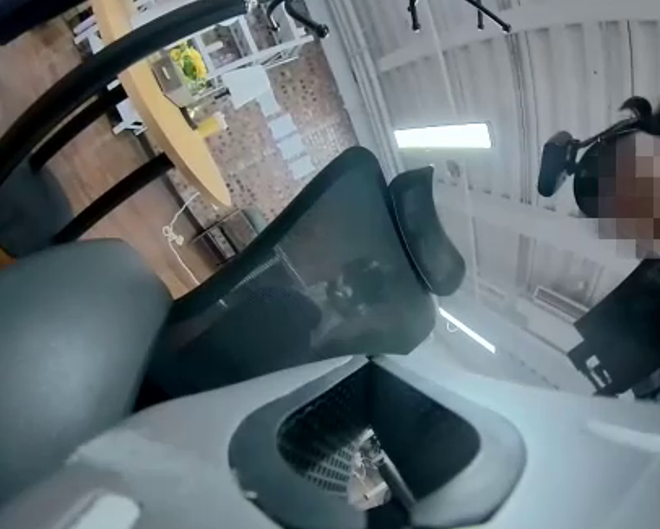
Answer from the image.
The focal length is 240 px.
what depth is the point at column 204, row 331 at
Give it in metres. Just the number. 0.33
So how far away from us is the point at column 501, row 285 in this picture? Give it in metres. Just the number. 2.50
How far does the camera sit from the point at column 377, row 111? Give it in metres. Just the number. 2.32
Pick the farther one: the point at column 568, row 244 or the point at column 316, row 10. point at column 316, row 10
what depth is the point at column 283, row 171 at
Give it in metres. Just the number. 2.55
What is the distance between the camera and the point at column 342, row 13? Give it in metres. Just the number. 1.73
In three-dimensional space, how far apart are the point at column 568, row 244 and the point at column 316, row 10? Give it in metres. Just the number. 3.36
